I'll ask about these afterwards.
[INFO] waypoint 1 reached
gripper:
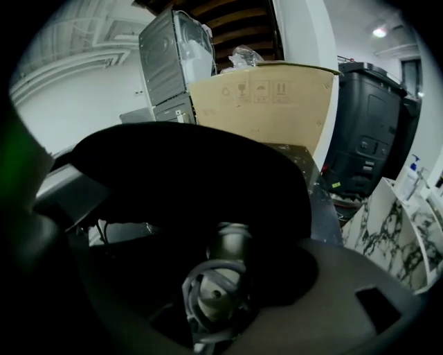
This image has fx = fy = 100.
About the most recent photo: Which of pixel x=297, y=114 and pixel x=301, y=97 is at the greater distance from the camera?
Pixel x=297, y=114 is the more distant one.
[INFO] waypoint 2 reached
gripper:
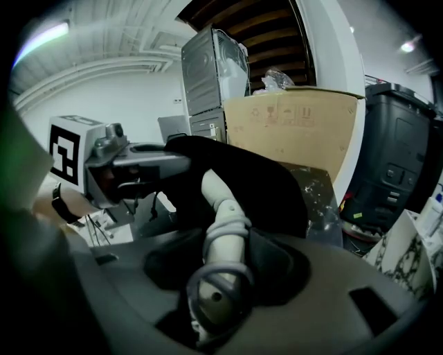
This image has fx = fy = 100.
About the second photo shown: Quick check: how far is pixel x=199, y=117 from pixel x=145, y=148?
About 38.7 inches.
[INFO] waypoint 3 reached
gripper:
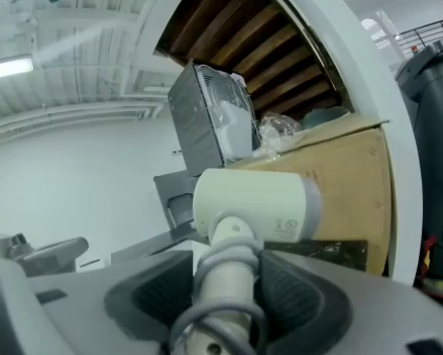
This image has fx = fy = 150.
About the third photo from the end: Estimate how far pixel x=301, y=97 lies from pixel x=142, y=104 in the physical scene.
approx 109.9 inches
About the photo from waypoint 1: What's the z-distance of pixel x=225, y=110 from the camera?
Close to 14.2 inches.
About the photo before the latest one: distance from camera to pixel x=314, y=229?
Around 5.1 inches.
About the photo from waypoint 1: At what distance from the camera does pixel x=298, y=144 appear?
The camera is 13.2 inches from pixel x=298, y=144.
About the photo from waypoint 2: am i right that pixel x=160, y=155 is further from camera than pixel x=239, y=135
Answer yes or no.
no
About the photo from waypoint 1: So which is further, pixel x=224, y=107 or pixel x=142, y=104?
It's pixel x=142, y=104.
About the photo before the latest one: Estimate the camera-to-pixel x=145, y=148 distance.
5.3 inches from the camera.
